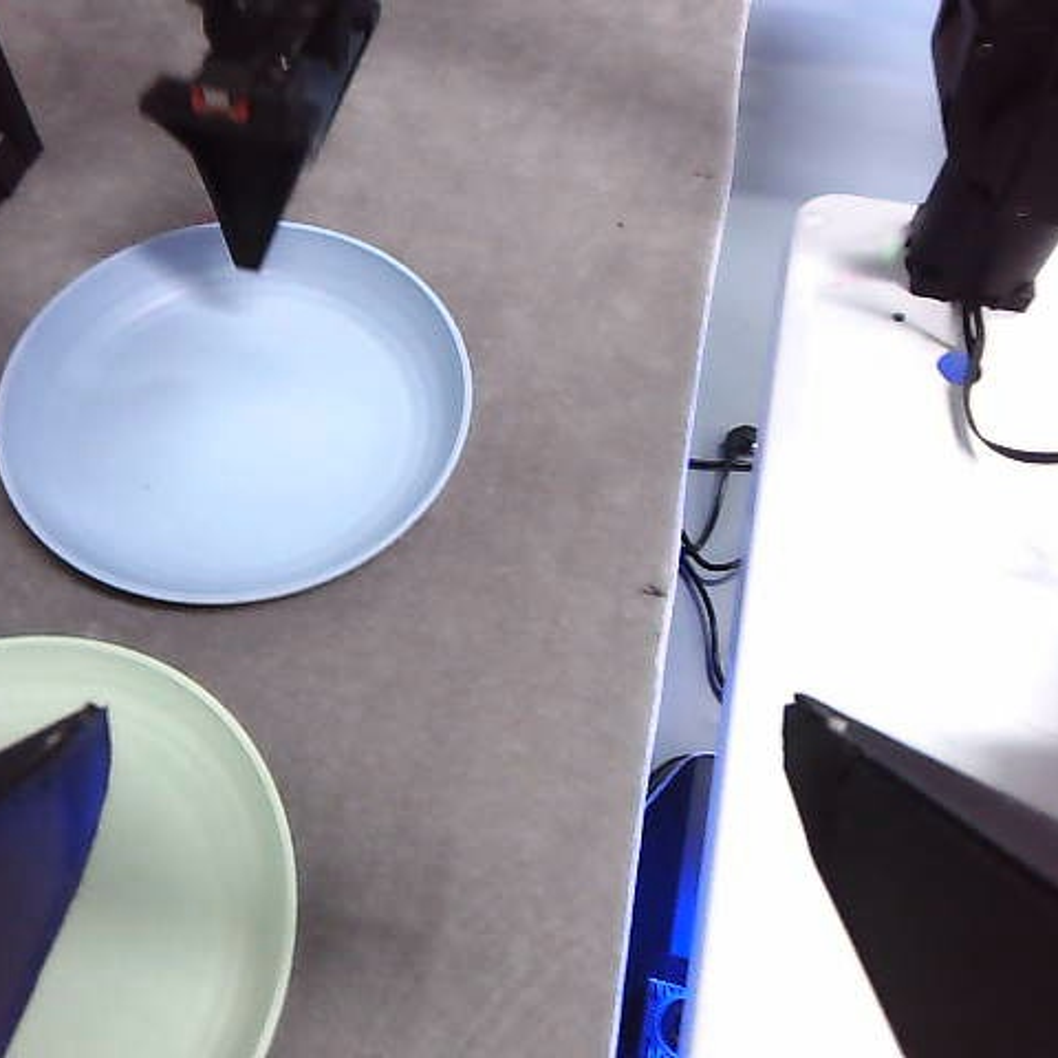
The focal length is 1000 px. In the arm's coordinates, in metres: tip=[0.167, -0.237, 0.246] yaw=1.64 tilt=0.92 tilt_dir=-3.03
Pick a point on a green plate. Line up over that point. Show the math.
Green plate: at (170, 838)
Where the gripper would land: (487, 989)
Gap right in the image ≈ -0.109 m
Gap up in the image ≈ 0.047 m
Image right, in the arm's axes = (cos(yaw), sin(yaw)) = (cos(1.64), sin(1.64)) = (-0.069, 0.998)
Image up, in the arm's axes = (-sin(yaw), cos(yaw)) = (-0.998, -0.069)
Move = gap right × image right + gap up × image up = -0.109 × (-0.069, 0.998) + 0.047 × (-0.998, -0.069) = (-0.039, -0.112) m
New position = tip + move = (0.167, -0.237) + (-0.039, -0.112) = (0.128, -0.349) m
Distance to move = √((-0.039)² + (-0.112)²) = 0.119 m
Lined up already (within 0.02 m)? 0.119 ≥ 0.02, so no
